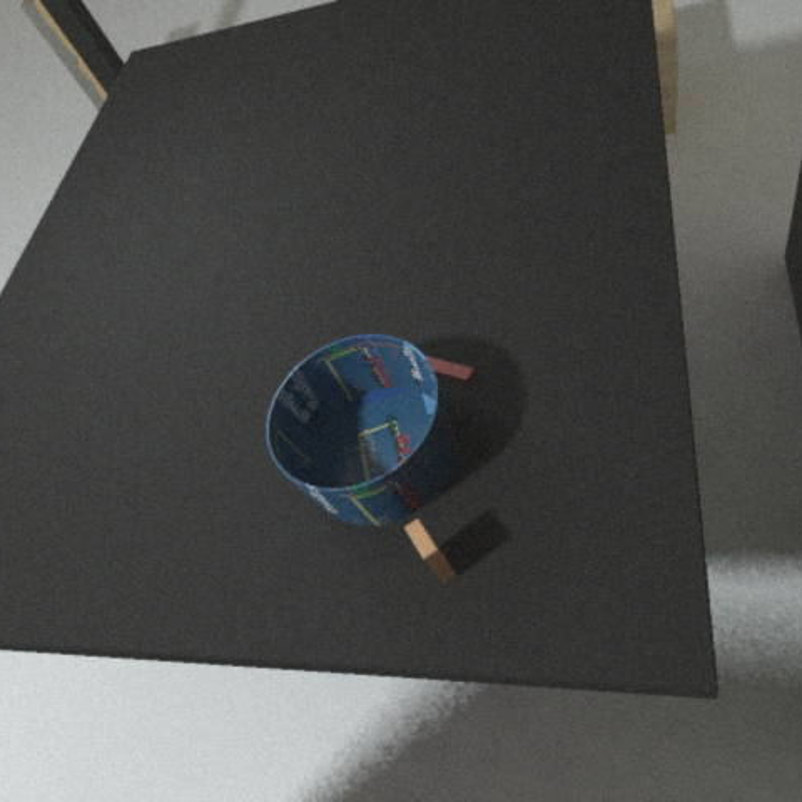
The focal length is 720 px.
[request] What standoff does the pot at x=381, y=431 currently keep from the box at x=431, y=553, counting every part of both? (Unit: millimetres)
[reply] 34
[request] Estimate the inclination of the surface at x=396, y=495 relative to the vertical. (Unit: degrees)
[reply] 3
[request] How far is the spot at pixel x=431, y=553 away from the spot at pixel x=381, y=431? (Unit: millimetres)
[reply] 165
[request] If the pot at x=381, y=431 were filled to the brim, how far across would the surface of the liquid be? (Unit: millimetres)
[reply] 143
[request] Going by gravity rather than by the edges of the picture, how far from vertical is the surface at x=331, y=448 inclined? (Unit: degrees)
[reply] 90
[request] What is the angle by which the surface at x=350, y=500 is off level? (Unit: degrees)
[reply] 88
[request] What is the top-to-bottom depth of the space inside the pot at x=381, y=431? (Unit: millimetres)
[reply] 74
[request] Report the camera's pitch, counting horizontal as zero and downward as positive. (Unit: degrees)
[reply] 52
